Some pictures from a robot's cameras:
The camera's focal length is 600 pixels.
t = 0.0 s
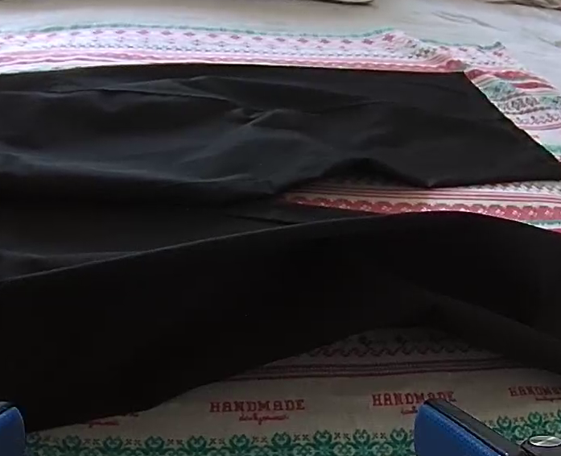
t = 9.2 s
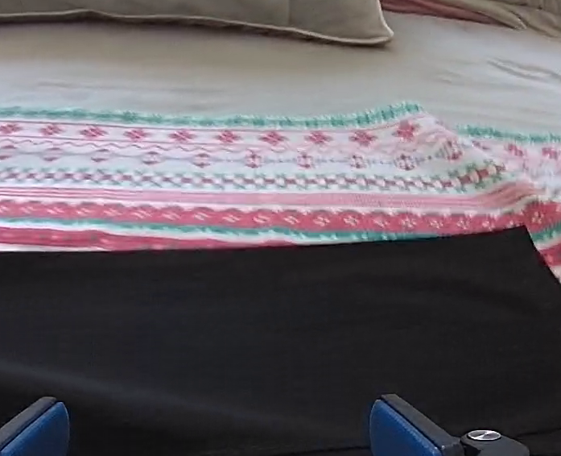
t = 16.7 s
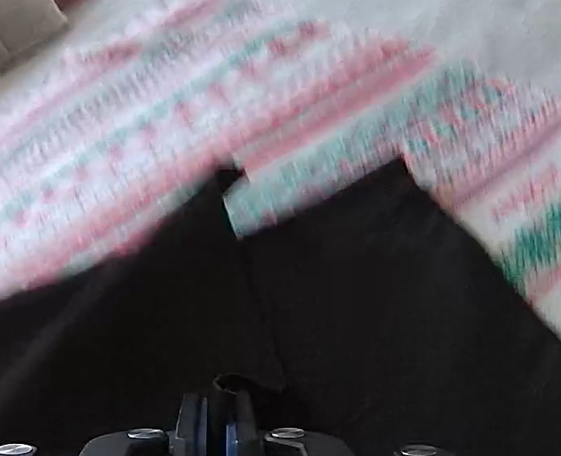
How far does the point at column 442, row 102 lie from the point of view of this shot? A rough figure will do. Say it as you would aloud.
Thirty centimetres.
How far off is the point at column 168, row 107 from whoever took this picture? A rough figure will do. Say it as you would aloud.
Forty-three centimetres.
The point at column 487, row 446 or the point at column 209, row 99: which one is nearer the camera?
The point at column 487, row 446.
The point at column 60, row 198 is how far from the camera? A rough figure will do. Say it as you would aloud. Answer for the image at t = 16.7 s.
Thirty-nine centimetres.
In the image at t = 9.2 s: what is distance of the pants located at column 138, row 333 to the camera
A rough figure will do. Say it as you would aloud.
Twenty centimetres.
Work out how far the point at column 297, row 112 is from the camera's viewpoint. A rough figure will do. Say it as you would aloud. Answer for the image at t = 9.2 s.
Thirty-nine centimetres.
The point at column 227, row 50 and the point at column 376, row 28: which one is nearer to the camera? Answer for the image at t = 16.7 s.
The point at column 376, row 28.
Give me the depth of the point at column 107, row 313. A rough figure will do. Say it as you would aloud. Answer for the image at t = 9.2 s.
Twenty-one centimetres.
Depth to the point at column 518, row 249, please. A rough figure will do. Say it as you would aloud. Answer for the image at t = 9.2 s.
Twenty-seven centimetres.
